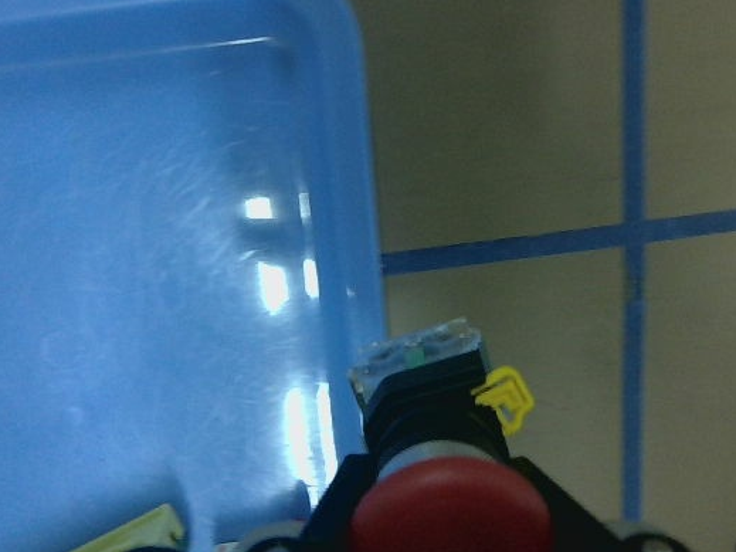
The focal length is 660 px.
Estimate the true distance between the spot at (43, 163) and the spot at (604, 545). In mm, please.
Answer:
234 mm
Is the spot at (604, 545) located more distant from the camera compared to the spot at (98, 202)?
Answer:
No
Along the viewing direction, how far away is the spot at (475, 399) (mm)?
Answer:
156 mm
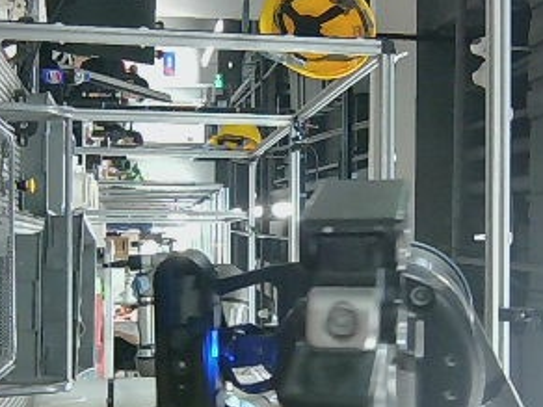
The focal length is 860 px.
Estimate the true distance between the spot at (158, 287) and the spot at (408, 266). In mm, please.
Answer:
105 mm
Is the spot at (387, 253) located more distant from the camera compared to the spot at (158, 287)?
Answer:
No
Along the viewing direction, how far away is the spot at (413, 359) (mm)?
Answer:
331 mm
